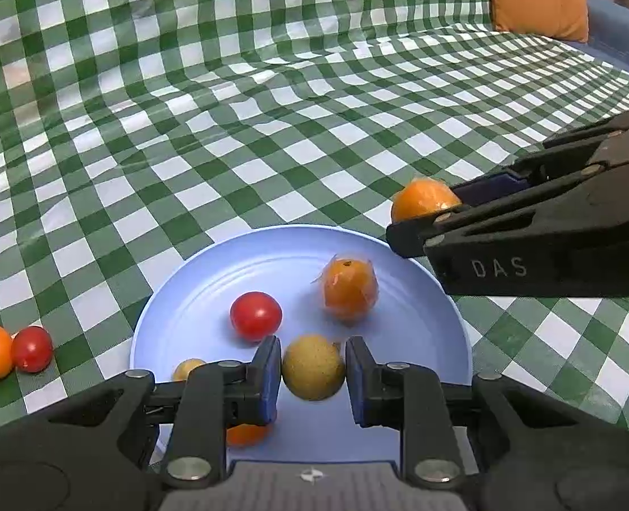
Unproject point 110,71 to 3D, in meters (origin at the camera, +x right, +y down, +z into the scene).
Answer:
(-0.267, -0.239, 0.466)

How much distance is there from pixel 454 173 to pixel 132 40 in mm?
433

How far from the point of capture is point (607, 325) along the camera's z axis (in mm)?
267

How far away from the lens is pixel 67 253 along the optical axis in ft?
0.999

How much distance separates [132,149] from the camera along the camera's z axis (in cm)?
41.0

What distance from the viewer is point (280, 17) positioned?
22.80 inches

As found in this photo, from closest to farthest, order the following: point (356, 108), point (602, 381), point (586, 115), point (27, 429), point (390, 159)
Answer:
point (27, 429), point (602, 381), point (390, 159), point (356, 108), point (586, 115)

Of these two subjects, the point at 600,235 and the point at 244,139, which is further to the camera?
the point at 244,139

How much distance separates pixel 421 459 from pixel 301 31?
67.7 centimetres

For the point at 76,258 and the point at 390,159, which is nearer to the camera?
the point at 76,258

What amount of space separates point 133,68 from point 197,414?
1.777ft

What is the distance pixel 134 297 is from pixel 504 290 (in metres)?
0.251

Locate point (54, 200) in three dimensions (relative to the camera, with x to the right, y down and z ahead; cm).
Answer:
(-25.2, -5.2, 35.0)

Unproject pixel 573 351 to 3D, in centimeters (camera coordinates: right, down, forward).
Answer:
(18.3, 6.9, 25.2)

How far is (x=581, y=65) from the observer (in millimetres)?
777

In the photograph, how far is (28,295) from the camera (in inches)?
10.78

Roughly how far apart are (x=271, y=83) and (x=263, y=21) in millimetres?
148

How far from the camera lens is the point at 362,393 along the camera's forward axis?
3.98 inches

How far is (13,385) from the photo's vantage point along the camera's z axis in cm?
22.0

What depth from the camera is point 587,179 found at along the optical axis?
0.112 m

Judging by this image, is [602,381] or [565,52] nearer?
[602,381]

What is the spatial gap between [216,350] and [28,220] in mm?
237

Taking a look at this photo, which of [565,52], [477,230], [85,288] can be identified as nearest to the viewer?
[477,230]
